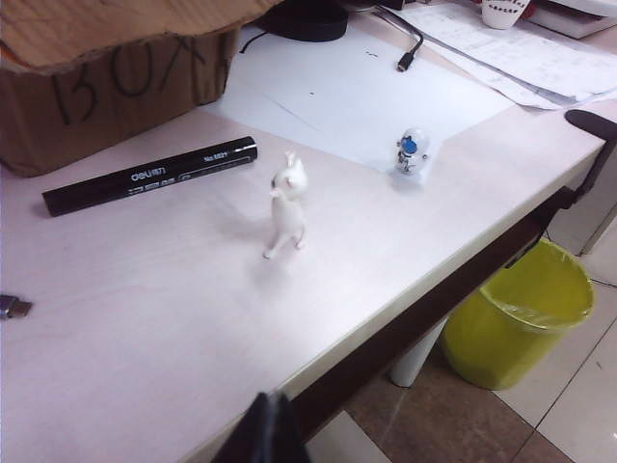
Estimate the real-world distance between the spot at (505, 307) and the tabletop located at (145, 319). Roughly 100.8cm in a straight line.
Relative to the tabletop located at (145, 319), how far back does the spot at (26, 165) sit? 6.1cm, approximately.
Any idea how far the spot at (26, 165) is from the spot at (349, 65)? Approximately 32.6cm.
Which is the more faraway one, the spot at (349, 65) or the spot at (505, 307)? The spot at (505, 307) lies farther out.
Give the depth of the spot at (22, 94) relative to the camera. About 25.0cm.
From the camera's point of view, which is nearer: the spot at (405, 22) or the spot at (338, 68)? the spot at (338, 68)
